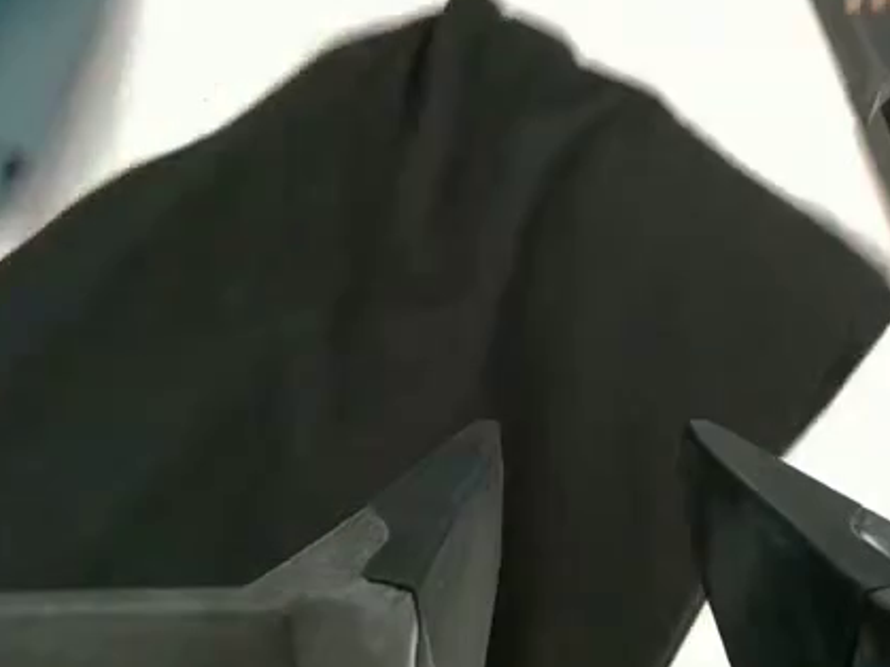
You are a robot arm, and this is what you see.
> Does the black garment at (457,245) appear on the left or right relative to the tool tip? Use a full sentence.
With the gripper as reference, the black garment at (457,245) sits to the left.
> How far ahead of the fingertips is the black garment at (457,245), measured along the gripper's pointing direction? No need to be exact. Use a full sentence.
The remaining forward travel before the fingers are even with the black garment at (457,245) is 14 cm.
